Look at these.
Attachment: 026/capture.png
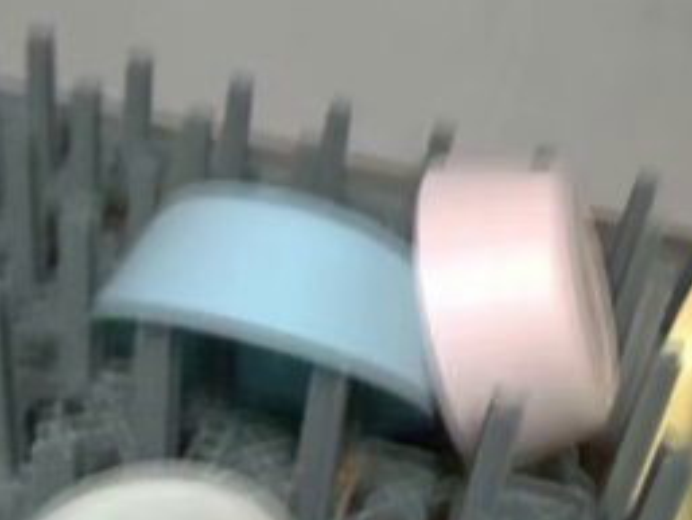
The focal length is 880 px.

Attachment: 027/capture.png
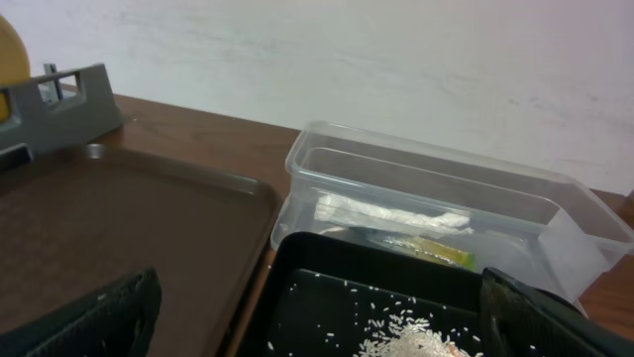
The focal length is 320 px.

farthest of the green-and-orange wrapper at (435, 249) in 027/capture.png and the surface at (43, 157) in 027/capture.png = surface at (43, 157) in 027/capture.png
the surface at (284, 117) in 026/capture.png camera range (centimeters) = 61.9
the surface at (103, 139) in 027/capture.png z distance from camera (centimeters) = 47.9
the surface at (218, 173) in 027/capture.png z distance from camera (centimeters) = 42.2
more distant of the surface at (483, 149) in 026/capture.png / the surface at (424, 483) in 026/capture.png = surface at (483, 149) in 026/capture.png
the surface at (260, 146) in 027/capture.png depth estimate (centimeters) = 54.3
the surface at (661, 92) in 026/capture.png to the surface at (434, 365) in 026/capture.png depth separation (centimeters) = 28.3
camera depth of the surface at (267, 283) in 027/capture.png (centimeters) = 27.0
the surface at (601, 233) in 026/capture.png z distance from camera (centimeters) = 58.0
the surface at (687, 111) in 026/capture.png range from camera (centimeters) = 56.1
